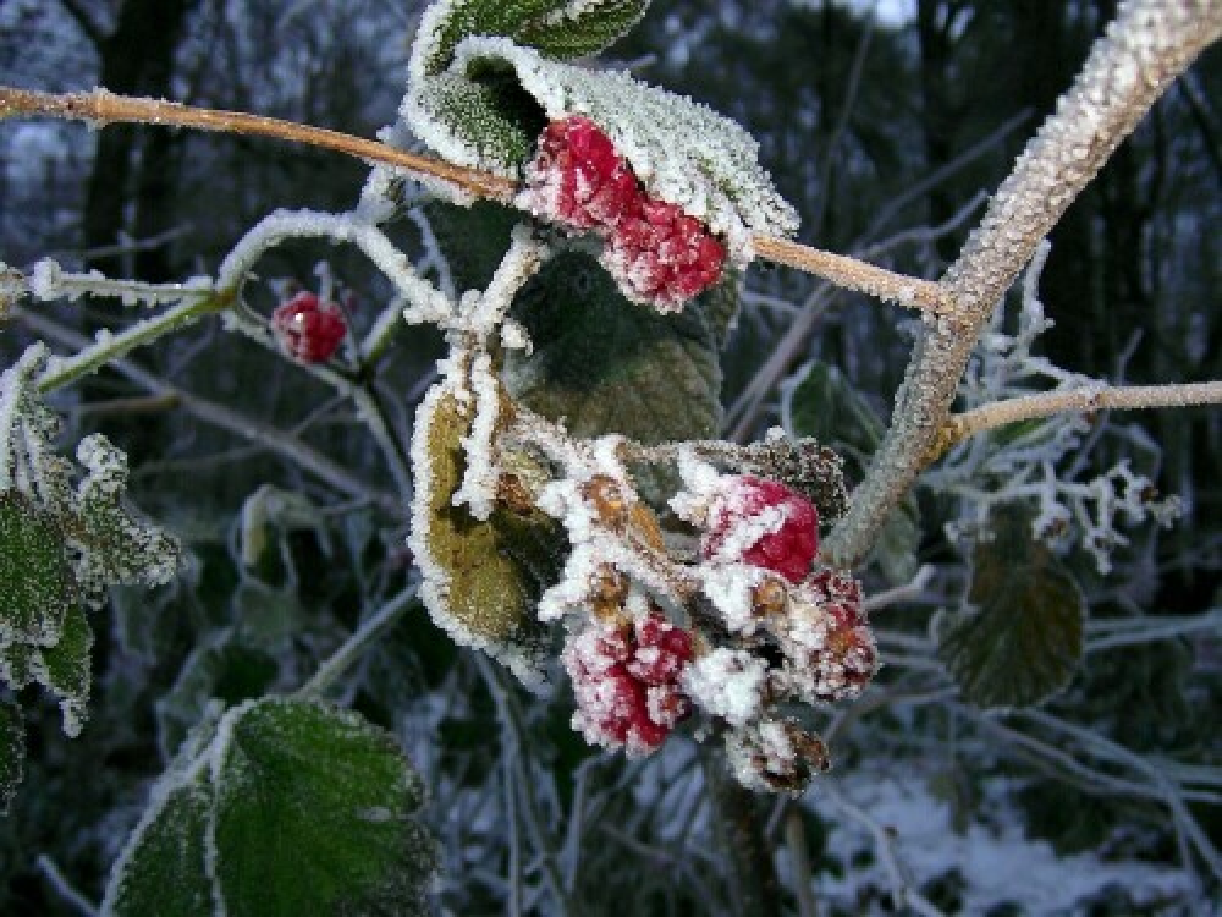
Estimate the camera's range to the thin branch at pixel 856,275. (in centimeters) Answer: Around 15.5 cm.
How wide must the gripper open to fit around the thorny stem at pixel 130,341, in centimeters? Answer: I'd say 0.3 cm.
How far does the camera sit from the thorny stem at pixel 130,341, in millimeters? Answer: Roughly 205 mm from the viewpoint.
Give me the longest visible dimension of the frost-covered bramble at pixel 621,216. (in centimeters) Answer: Estimated 2.4 cm.
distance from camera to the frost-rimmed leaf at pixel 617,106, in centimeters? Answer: It's 16.3 cm away.
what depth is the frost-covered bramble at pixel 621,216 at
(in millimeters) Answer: Estimated at 167 mm.
